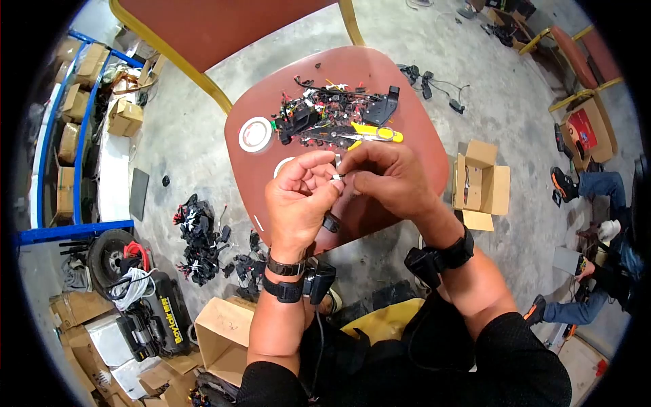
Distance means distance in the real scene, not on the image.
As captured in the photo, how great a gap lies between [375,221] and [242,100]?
1.221 feet

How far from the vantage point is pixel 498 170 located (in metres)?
0.599

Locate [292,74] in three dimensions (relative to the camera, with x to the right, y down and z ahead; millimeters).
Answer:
(-78, -271, 359)

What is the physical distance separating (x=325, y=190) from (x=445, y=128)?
2.515 feet

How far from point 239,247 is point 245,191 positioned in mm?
584

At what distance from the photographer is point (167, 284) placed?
2.582 ft

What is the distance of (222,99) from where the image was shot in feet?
1.344

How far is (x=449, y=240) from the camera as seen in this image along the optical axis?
237mm

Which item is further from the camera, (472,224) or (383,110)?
(472,224)

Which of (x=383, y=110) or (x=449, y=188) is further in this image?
(x=449, y=188)

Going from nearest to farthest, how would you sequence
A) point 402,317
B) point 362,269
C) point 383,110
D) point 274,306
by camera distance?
point 274,306
point 383,110
point 402,317
point 362,269

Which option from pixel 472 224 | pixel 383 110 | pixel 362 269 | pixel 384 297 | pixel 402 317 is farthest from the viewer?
pixel 362 269

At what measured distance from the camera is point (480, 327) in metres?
0.210

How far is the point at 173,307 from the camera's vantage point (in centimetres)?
81.5

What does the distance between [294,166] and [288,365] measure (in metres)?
0.309

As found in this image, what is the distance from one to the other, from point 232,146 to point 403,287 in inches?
28.91

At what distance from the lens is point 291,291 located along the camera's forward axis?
26.5 centimetres

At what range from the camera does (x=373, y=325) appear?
1.681 ft

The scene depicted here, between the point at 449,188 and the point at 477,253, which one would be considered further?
the point at 449,188

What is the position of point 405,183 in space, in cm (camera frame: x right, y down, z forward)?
(8.2, -2.5, 21.9)

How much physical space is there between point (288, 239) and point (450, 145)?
2.657ft

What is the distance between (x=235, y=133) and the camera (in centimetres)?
38.0

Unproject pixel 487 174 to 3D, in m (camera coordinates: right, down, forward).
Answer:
(0.631, -0.130, 0.662)
